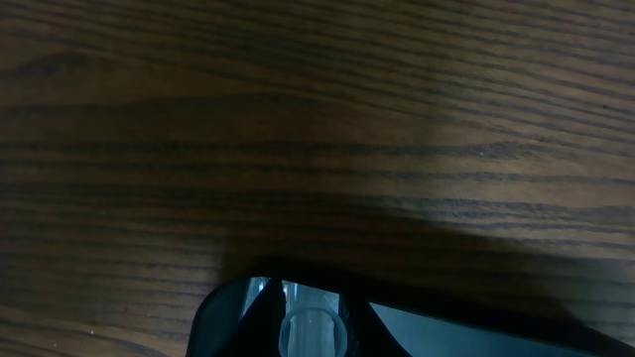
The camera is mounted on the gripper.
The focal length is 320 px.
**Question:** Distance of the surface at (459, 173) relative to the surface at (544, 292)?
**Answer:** 2.7 in

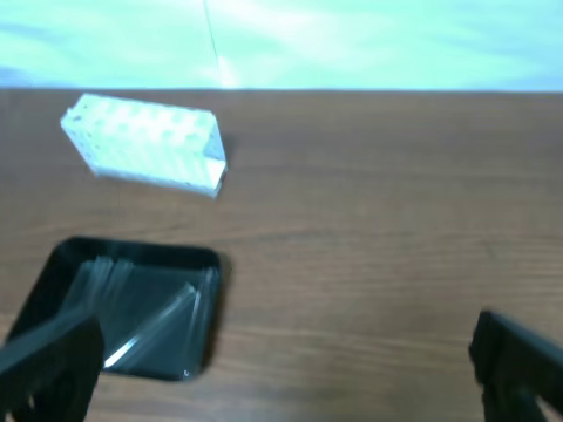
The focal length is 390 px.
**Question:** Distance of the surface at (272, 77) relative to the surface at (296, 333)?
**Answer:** 15.5 in

